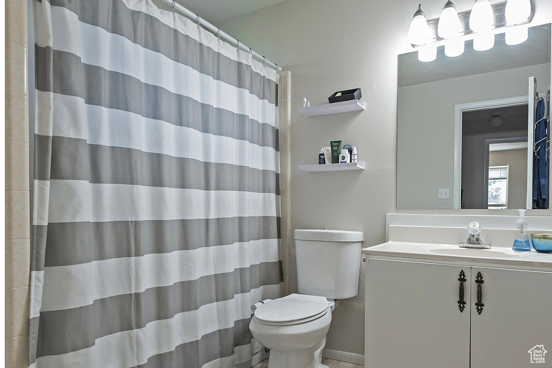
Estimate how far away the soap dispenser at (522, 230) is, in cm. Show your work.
Opposite edges: (521, 209), (521, 251)
True span ~ 20.2 cm
Apparent span = 251 - 209 = 42 px
Focal length ~ 360 px
Distance = focal length * true span / apparent span = 360 * 20.2 / 42 = 173.1 cm
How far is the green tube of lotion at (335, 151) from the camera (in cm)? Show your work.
Opposite edges: (335, 140), (337, 163)
True span ~ 14.5 cm
Apparent span = sqrt((337 - 335)**2 + (163 - 140)**2) = 23 px
Distance = focal length * true span / apparent span = 360 * 14.5 / 23 = 227.0 cm
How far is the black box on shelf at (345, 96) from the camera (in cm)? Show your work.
Opposite edges: (328, 98), (361, 93)
True span ~ 20.9 cm
Apparent span = sqrt((361 - 328)**2 + (98 - 93)**2) = 33 px
Distance = focal length * true span / apparent span = 360 * 20.9 / 33 = 228.0 cm
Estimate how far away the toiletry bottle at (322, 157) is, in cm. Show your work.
Opposite edges: (322, 147), (322, 164)
True span ~ 11.0 cm
Apparent span = 164 - 147 = 17 px
Distance = focal length * true span / apparent span = 360 * 11.0 / 17 = 232.9 cm
